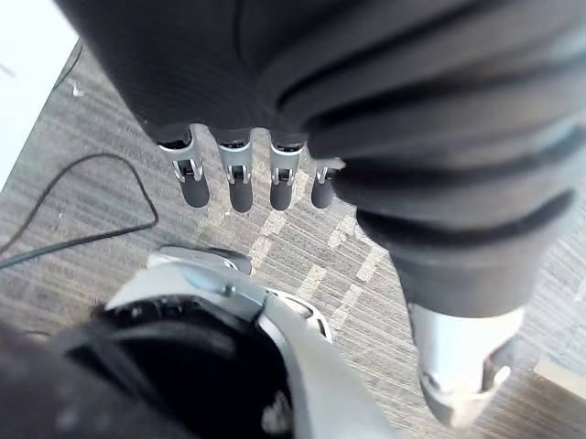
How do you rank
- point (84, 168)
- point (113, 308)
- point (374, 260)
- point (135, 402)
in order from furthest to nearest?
point (374, 260)
point (84, 168)
point (113, 308)
point (135, 402)

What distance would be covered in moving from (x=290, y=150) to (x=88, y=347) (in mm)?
112

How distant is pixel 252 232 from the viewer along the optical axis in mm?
681

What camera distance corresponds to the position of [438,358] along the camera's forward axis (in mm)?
91

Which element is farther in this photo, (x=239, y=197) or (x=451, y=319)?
(x=239, y=197)

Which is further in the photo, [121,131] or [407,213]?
[121,131]

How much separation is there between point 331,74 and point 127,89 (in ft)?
0.17

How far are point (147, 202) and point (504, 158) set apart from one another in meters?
0.68

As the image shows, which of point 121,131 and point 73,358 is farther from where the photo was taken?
point 121,131

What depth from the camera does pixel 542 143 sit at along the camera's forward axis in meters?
0.04

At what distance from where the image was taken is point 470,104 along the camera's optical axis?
0.132ft

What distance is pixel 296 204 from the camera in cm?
69.4

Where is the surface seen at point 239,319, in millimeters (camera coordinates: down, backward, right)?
(35, -105, -23)

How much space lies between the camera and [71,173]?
0.57 metres

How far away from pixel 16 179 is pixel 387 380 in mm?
1067

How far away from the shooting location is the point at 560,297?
39.72 inches

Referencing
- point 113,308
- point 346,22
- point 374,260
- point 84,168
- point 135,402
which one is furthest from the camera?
point 374,260

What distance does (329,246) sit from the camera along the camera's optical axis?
737 mm

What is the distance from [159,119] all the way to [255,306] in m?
0.07

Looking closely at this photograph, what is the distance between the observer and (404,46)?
0.128ft

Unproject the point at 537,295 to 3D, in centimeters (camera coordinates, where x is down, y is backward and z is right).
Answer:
(23.9, -97.3, 83.3)

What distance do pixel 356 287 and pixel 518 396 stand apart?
88.0 centimetres

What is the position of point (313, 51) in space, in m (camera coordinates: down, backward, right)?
(-0.028, -0.044, 0.002)
